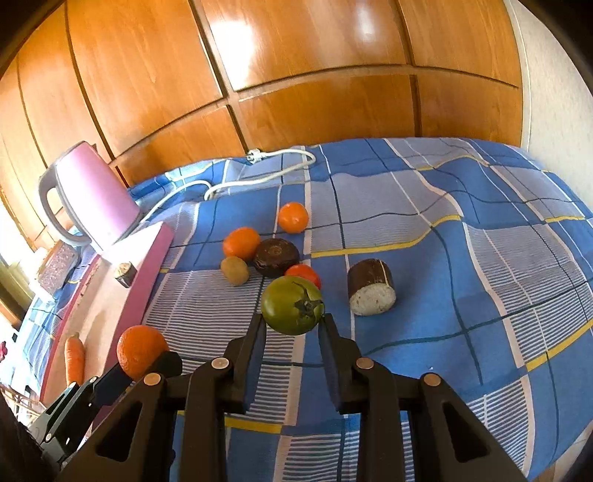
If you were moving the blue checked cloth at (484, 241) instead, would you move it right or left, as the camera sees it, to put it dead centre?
Left.
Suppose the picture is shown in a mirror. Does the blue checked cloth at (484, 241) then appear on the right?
No.
